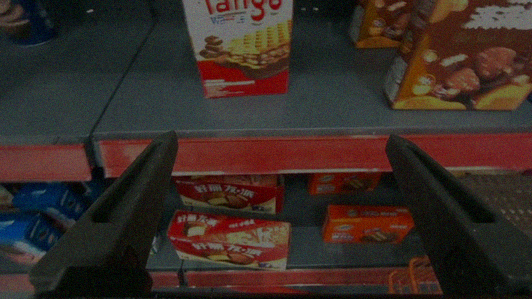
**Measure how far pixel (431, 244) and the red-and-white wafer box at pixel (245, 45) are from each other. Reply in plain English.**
238 mm

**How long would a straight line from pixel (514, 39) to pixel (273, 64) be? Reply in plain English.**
Straight line: 220 mm.

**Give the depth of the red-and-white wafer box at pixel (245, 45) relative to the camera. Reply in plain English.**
The camera is 272 mm from the red-and-white wafer box at pixel (245, 45).

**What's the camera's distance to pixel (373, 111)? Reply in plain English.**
Estimated at 296 mm.

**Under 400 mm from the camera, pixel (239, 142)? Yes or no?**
yes

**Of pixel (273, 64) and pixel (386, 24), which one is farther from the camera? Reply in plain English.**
Farther: pixel (386, 24)

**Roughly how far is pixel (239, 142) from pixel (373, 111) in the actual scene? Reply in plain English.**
Close to 151 mm.

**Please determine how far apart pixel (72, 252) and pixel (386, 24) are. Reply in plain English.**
Roughly 422 mm in a straight line.

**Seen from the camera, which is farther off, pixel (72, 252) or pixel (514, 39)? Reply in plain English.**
Pixel (514, 39) lies farther out.

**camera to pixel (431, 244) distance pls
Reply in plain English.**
It's 91 mm away.

